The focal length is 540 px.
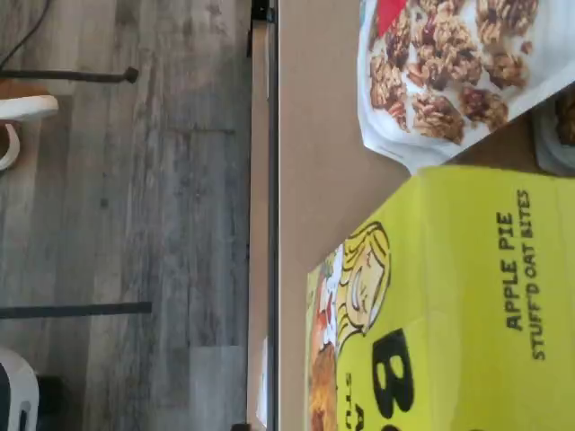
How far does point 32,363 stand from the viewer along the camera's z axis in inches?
36.65

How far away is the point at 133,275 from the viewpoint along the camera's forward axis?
99.0 cm

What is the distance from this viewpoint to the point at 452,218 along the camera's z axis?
0.434ft

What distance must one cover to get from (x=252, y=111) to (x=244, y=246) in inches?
10.11

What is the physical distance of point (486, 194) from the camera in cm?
13.5

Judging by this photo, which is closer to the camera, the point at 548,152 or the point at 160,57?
the point at 548,152

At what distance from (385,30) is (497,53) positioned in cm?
7.7

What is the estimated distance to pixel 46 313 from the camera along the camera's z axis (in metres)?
0.96

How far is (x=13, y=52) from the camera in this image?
3.598 feet

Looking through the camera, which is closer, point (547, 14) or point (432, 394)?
point (432, 394)

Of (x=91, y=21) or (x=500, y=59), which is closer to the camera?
(x=500, y=59)

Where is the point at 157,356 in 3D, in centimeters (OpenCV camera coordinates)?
(-24.1, 23.0, 95.3)

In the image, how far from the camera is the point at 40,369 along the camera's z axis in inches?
36.58

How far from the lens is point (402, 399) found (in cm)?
13.2

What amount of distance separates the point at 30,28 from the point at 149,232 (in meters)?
0.51

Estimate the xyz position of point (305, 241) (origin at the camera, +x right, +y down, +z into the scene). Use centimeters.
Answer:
(0.6, 0.8, 28.7)

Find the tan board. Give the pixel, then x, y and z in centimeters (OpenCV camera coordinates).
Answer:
(314, 136), at (1.1, -5.0, 30.5)

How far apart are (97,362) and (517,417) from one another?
0.93m

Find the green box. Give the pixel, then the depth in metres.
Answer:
(468,297), 0.127 metres
